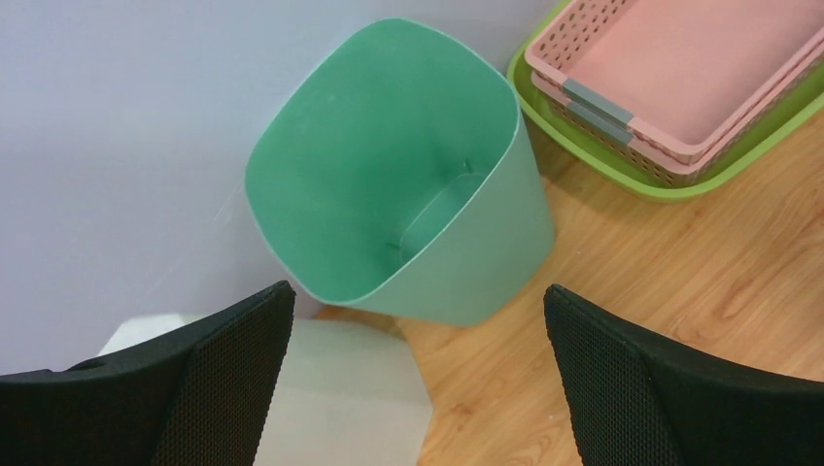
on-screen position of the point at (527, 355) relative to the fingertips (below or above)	below
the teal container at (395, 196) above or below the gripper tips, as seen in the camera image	above
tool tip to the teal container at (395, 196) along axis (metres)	0.30
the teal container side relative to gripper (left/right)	left
